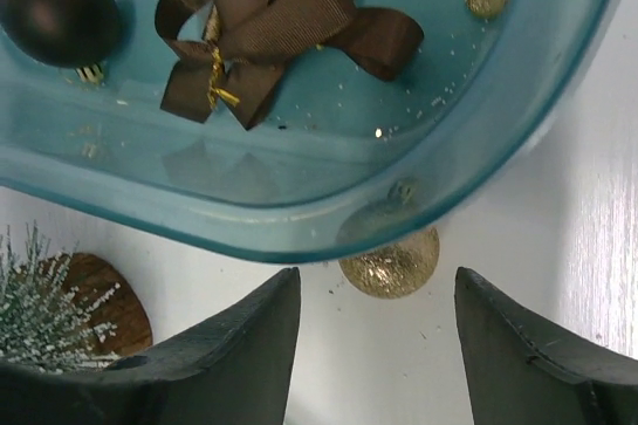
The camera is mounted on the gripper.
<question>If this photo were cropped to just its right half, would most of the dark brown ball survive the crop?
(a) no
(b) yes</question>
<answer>a</answer>
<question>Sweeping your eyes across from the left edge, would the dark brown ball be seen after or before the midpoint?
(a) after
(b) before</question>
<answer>b</answer>
